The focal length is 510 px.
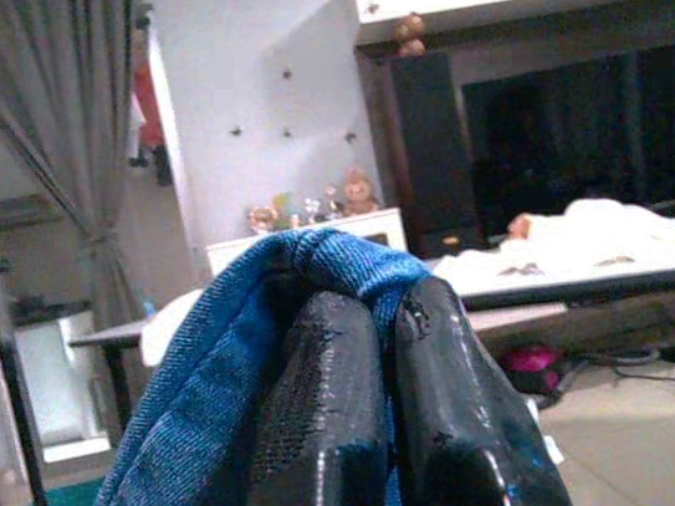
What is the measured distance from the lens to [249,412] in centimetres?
9.4

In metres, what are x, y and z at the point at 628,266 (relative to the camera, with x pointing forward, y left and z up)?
(0.647, -0.373, -0.018)

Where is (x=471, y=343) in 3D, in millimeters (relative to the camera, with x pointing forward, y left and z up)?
(73, -20, -13)

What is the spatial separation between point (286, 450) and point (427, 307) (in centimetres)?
3.2

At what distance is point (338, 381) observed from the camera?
6.4 centimetres

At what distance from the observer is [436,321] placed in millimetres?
76

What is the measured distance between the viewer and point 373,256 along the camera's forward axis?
9.0 cm

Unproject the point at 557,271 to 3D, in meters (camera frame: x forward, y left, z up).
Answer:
(0.711, -0.310, -0.026)

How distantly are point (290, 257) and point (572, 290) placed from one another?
62.8cm

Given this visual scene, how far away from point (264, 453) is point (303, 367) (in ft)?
0.041

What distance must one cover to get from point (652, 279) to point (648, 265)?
30 mm

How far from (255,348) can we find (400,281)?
0.102 feet

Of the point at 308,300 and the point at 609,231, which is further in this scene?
the point at 609,231

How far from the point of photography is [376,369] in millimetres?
70

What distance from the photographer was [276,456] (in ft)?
0.199

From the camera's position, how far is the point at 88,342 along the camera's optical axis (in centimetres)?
100.3

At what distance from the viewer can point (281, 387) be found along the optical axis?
70 mm

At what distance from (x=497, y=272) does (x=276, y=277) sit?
0.747 m

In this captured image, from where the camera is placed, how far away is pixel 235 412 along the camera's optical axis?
3.67 inches
